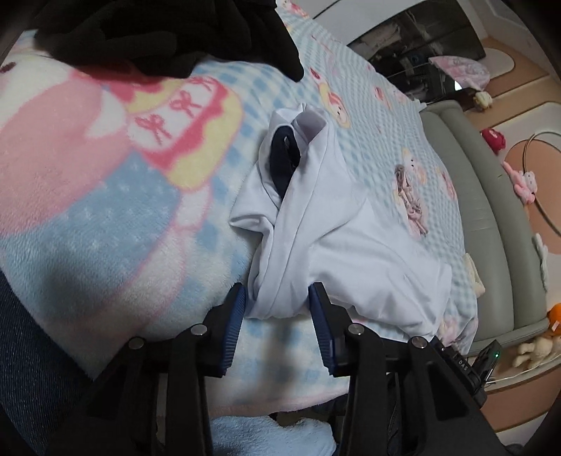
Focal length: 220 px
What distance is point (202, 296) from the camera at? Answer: approximately 8.6 cm
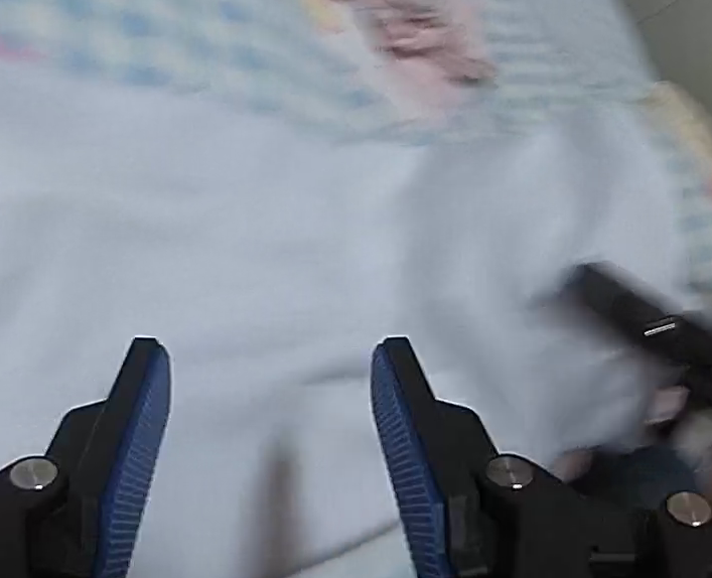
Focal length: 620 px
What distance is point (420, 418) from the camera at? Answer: approximately 10.1 cm
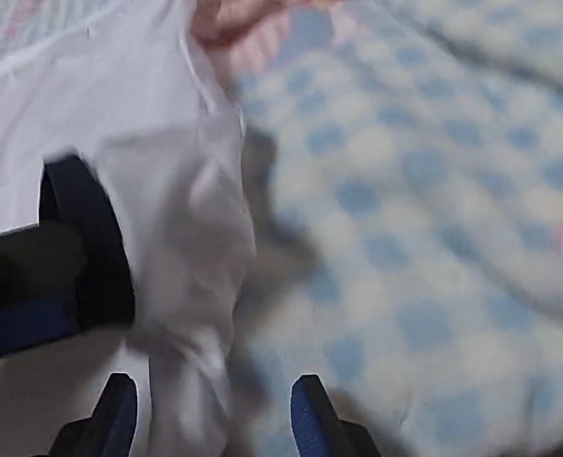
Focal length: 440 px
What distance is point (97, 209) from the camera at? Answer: approximately 12.1 cm
